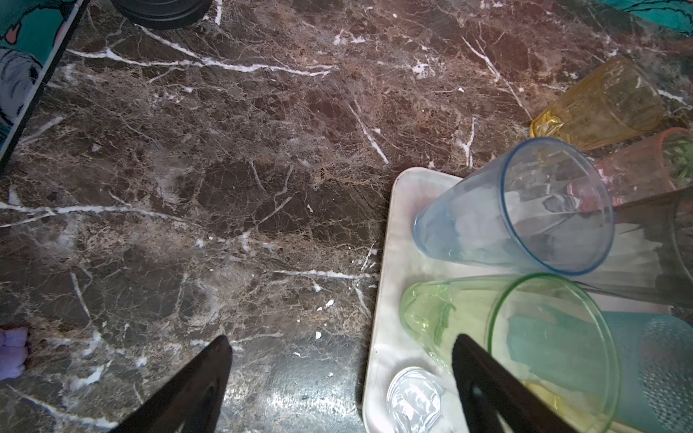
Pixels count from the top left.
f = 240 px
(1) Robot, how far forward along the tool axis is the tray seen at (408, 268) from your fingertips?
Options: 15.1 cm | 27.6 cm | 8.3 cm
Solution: 15.1 cm
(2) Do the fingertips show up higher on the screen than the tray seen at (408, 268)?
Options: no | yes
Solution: no
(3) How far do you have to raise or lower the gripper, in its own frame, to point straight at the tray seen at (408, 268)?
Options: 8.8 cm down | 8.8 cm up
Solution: 8.8 cm down
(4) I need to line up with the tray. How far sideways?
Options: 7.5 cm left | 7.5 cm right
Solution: 7.5 cm right
